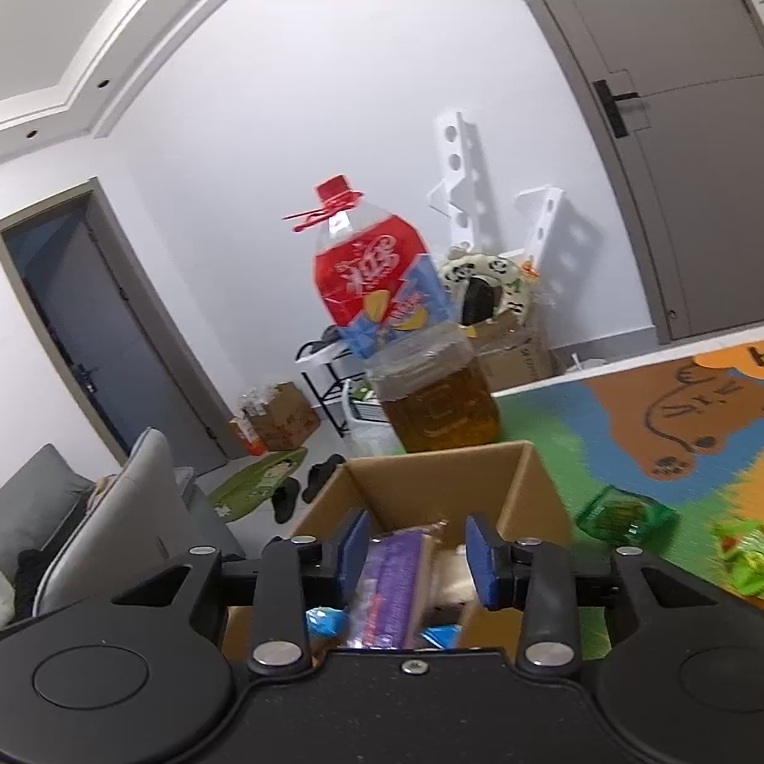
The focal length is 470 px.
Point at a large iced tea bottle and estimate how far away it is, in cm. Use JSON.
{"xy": [378, 287], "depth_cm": 38.7}
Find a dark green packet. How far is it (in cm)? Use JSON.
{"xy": [617, 516], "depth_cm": 26.9}
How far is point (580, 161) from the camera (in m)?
1.46
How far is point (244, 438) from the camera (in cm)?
265.5
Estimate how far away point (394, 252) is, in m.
0.37
